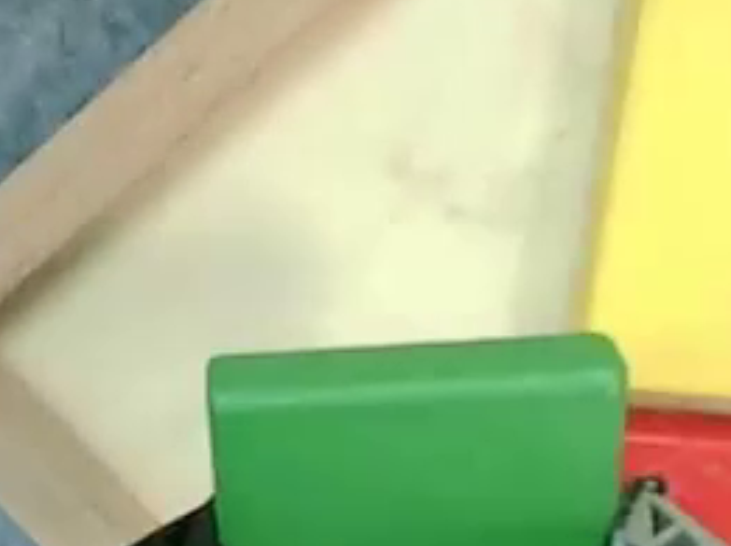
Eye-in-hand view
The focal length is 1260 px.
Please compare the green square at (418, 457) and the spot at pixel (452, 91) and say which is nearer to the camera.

the green square at (418, 457)

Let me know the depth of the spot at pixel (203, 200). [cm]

around 14.3 cm

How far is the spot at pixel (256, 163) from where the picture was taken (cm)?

around 14.2 cm

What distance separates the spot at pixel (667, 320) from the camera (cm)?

around 14.0 cm

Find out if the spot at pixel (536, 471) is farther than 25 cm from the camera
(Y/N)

N

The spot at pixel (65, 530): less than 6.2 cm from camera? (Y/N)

N

